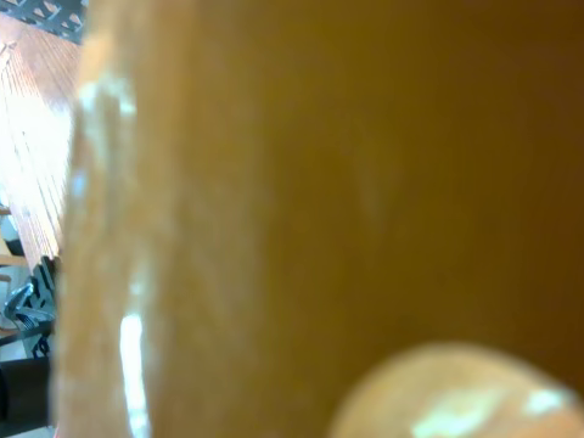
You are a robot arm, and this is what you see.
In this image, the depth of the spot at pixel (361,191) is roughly 12.4 cm.
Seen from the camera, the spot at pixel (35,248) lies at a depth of 50.3 cm.
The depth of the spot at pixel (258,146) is 13.8 cm.
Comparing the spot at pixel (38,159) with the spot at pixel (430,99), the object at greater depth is the spot at pixel (38,159).
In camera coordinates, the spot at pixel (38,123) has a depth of 56.1 cm.
